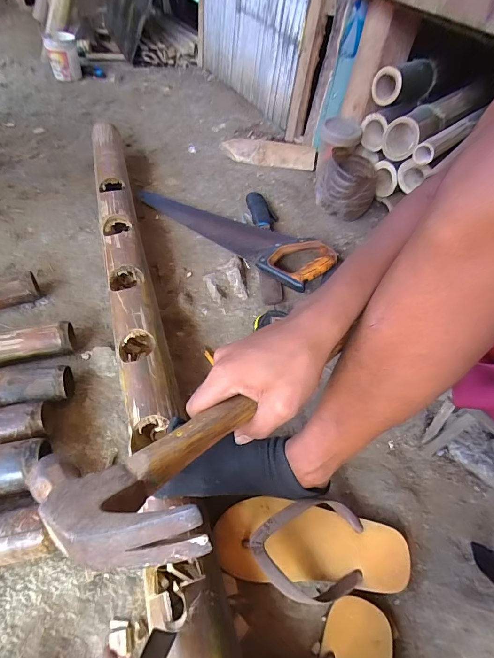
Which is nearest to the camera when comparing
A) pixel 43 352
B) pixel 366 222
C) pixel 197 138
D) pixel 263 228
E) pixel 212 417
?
pixel 212 417

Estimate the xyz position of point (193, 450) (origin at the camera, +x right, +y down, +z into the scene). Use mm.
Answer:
(-37, 84, 243)

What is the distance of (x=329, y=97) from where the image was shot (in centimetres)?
103.8

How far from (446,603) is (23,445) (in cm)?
55.0

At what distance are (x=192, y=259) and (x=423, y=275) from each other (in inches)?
24.06

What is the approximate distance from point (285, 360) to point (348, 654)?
0.38 m

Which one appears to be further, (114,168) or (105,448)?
(114,168)

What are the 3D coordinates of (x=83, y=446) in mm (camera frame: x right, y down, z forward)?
(-234, 169, 504)

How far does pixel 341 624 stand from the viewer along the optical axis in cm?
41.3

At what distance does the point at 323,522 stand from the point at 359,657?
0.14m

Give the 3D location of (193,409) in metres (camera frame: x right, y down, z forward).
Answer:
(-0.042, 0.064, 0.277)

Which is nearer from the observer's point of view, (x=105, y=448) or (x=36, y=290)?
(x=105, y=448)

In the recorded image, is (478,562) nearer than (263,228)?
Yes

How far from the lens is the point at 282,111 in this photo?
4.009 ft

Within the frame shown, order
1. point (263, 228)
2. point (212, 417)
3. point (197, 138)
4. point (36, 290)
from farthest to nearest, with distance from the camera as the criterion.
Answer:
point (197, 138), point (263, 228), point (36, 290), point (212, 417)

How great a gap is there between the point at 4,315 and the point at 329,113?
3.425ft

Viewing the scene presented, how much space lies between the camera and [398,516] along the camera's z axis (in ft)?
1.59

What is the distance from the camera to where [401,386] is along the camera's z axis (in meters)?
0.29

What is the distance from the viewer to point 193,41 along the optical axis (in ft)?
5.70

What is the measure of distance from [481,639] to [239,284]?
61.7 centimetres

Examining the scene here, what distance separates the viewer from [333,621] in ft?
1.36

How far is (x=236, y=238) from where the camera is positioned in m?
0.80

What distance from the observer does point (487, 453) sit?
53.8 centimetres
